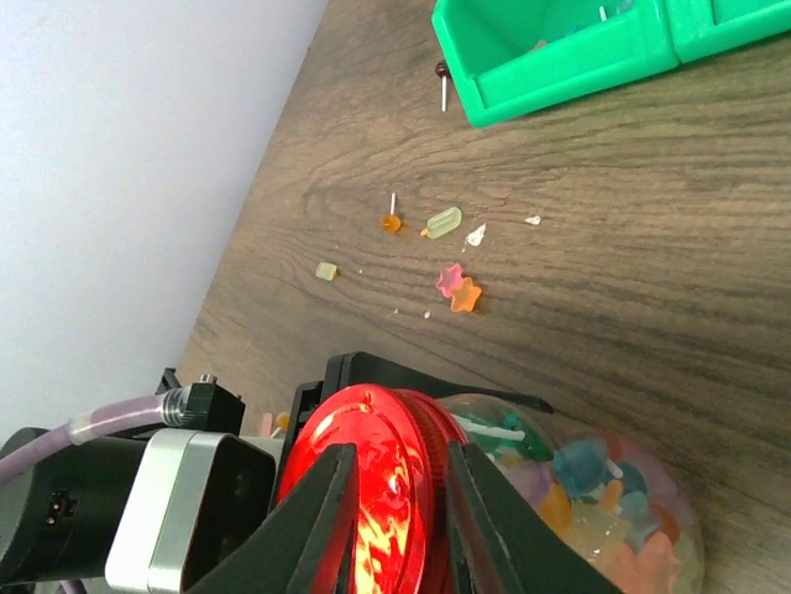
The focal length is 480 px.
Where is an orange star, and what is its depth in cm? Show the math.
Pixel: (465, 293)
Edge pixels: (456, 312), (472, 281)
Span in pixels = sqrt((472 - 456)^2 + (312 - 281)^2) = 35 px
Physical span: about 2.1 cm
Distance = focal length * physical span / span in pixels = 480 * 2.1 / 35 = 28.8 cm
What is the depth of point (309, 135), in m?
0.597
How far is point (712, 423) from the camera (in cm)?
17.5
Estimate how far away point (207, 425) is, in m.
0.140
